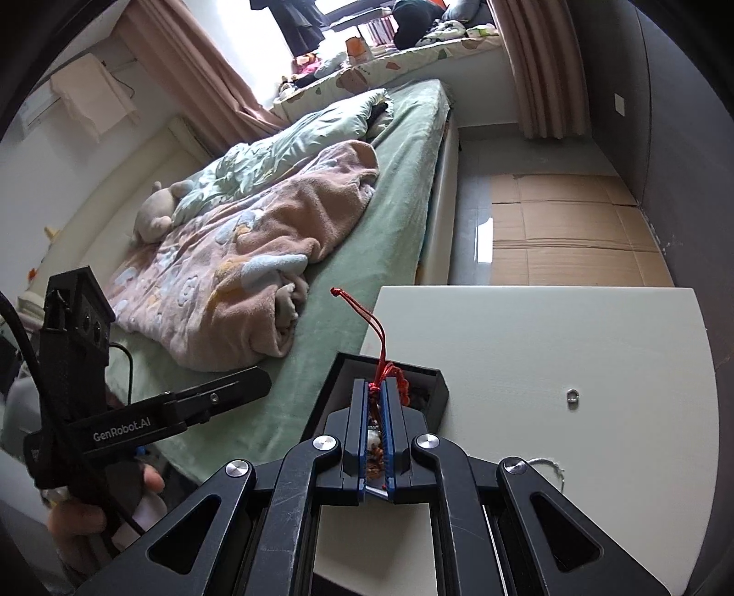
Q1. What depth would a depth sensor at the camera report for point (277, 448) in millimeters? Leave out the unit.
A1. 302

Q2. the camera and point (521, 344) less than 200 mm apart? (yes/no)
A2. No.

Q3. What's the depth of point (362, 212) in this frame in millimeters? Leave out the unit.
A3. 491

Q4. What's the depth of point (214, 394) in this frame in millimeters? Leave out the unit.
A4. 133

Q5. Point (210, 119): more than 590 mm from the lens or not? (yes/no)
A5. Yes.

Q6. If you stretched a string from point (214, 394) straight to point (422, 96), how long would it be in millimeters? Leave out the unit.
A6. 1215

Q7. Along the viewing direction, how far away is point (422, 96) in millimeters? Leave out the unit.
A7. 872

